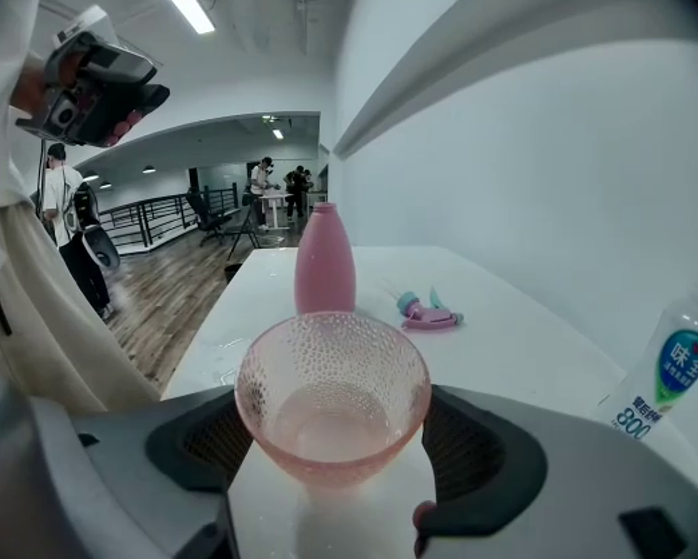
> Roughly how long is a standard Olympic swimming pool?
50 metres
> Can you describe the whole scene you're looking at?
A translucent pink cup is between the gripper's jaws above a white table, with a pink bottle, a spray nozzle and a labelled drink bottle nearby. Someone stands close by on the left holding a device. Farther back is a room with a wooden floor, black railings and several people around a table.
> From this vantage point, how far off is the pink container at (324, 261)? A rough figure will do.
23cm.
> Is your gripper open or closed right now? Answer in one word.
Open
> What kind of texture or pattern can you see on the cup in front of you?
Small bumps or droplet-like dimples
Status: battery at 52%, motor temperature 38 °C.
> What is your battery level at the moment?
52%
